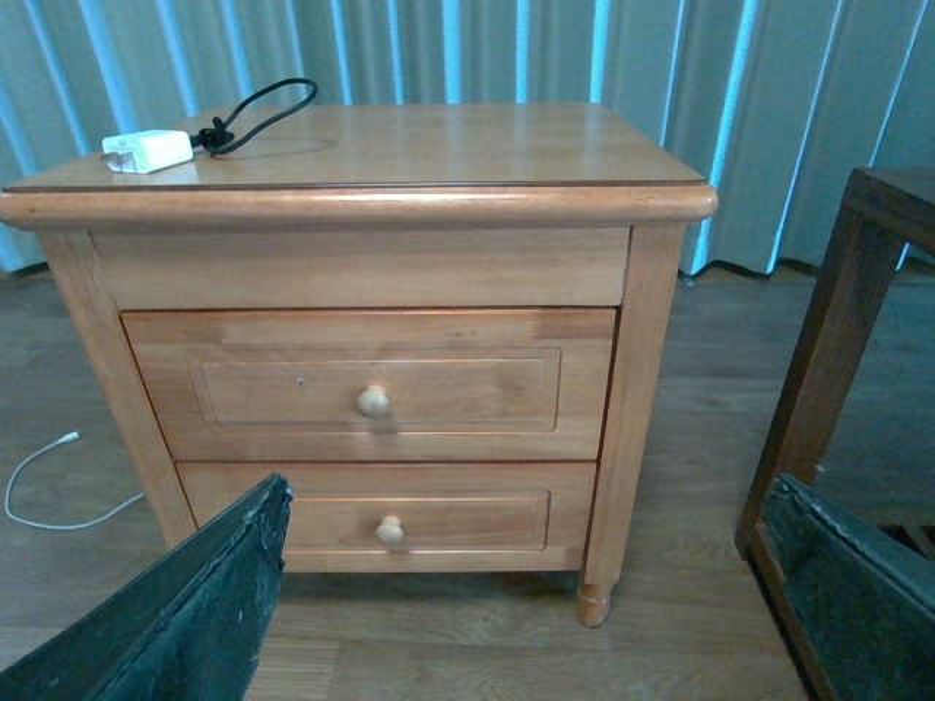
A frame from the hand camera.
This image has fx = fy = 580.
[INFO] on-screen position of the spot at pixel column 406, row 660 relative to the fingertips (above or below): below
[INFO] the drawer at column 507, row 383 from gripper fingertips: 37.1 cm
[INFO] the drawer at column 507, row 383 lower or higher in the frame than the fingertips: higher
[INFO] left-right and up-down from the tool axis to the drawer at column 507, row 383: right 2.3 cm; down 18.4 cm
